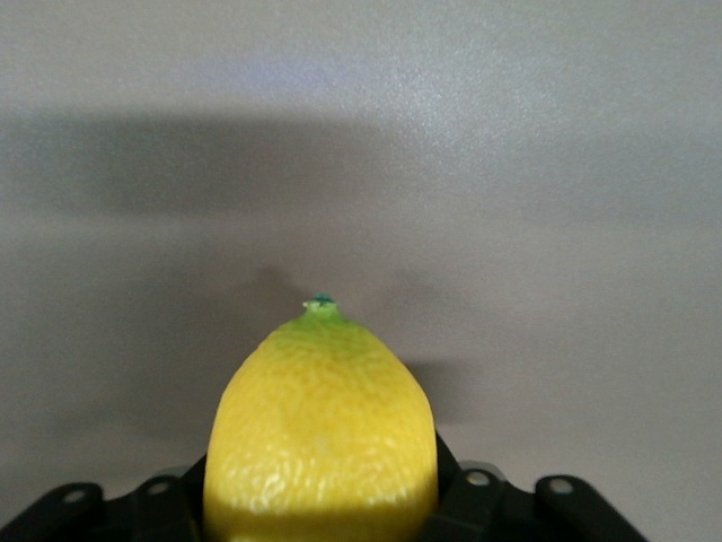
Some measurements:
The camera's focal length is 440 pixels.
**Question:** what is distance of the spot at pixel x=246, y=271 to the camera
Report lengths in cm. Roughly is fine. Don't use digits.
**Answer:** Fifteen centimetres.

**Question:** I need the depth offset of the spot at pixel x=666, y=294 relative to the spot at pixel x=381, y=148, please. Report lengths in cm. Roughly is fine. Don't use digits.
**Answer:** Two centimetres.

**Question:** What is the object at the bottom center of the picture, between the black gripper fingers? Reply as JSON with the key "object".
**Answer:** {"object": "lemon"}

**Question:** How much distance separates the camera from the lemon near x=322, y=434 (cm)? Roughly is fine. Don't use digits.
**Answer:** Ten centimetres.

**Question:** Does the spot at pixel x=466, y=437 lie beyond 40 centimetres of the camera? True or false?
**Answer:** False.

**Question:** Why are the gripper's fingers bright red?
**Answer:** The gripper's fingers are black, not red.

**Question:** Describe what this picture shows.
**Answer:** A yellow lemon with a green tip sits between the black fingers of a gripper, in front of a plain gray surface with soft shadows.

